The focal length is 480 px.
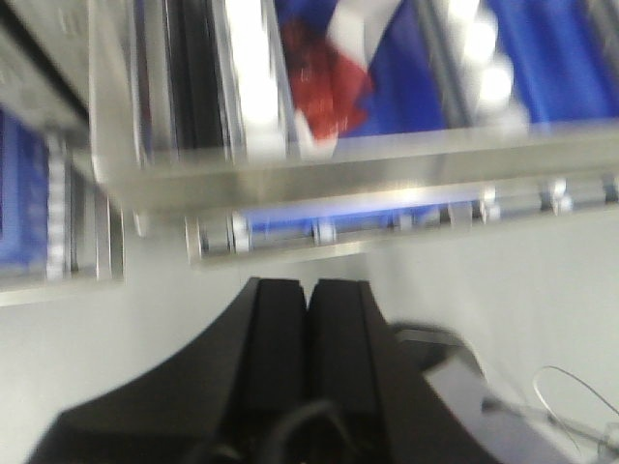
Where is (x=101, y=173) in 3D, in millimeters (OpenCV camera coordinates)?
(-102, -19, 248)

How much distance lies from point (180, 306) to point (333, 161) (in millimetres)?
875

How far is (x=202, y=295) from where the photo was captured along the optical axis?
3.497 ft

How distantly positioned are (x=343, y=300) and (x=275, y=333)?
0.02m

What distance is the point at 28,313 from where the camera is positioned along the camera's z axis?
101.7 cm

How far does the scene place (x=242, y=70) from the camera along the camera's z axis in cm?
26.8

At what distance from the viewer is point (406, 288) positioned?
113.7 centimetres

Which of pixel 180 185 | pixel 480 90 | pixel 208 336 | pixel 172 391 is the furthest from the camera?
pixel 480 90

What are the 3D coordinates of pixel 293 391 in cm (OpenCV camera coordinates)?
(-0.1, 3.2, 8.5)

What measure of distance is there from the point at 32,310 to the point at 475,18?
1.05 meters

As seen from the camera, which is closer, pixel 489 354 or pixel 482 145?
pixel 482 145

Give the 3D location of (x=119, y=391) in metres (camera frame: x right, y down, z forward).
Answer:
(-0.027, 0.027, 0.072)

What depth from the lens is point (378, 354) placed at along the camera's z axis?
0.09 m

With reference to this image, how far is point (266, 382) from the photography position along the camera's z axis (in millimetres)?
86

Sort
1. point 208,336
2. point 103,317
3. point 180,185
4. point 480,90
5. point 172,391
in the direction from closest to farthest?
point 172,391, point 208,336, point 180,185, point 480,90, point 103,317

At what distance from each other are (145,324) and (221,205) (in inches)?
34.22

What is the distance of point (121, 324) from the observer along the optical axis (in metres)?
1.04

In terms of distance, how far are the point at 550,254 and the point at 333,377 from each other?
4.241 ft

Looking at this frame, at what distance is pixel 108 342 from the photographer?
101.8 cm

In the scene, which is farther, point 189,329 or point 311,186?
point 189,329

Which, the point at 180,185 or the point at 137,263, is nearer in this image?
the point at 180,185

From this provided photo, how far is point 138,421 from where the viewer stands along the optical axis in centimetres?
6.3
